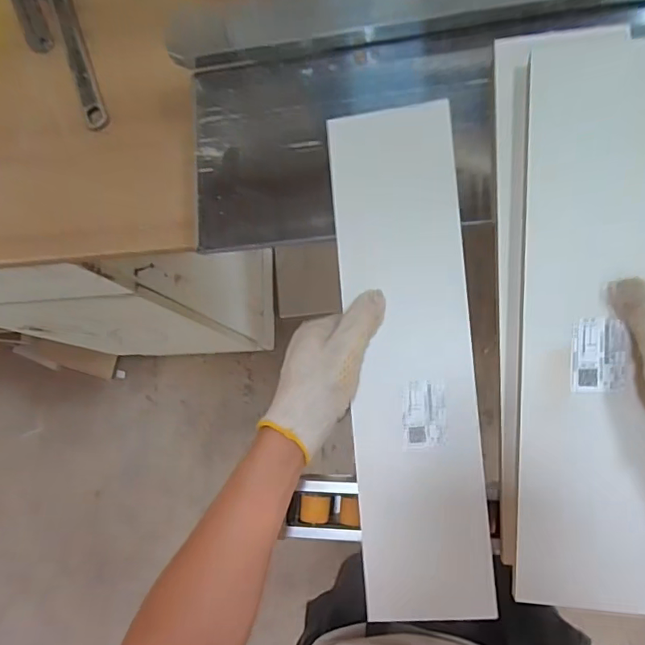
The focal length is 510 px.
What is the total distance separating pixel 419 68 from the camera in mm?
532

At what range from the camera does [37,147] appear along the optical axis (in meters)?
0.669

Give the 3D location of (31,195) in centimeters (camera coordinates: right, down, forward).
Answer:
(-34.3, -14.2, 65.2)

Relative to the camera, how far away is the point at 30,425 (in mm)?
1793

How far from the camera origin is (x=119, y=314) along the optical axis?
110.2 centimetres

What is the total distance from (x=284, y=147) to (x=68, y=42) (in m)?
0.341

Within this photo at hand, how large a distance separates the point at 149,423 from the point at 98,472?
267 millimetres

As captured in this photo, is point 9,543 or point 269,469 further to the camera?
point 9,543

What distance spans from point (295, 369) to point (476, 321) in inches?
6.40

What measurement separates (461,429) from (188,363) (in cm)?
126.9

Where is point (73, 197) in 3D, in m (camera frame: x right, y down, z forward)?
(-0.286, -0.136, 0.635)

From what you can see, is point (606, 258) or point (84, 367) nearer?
point (606, 258)

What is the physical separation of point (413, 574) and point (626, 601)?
0.534 feet

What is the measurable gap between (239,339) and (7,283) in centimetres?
45.5

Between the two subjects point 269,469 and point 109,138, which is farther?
point 109,138

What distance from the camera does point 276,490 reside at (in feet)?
1.348

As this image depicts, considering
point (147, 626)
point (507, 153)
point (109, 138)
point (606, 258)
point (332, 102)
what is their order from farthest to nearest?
point (109, 138), point (332, 102), point (507, 153), point (606, 258), point (147, 626)

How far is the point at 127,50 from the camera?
689mm

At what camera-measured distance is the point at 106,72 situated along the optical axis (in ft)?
2.232

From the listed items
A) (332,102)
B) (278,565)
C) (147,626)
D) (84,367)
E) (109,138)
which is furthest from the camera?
(84,367)

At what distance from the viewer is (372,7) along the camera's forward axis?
0.531 metres

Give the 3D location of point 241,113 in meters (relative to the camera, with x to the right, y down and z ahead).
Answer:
(-0.079, -0.197, 0.551)

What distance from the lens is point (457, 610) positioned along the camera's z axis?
1.290ft
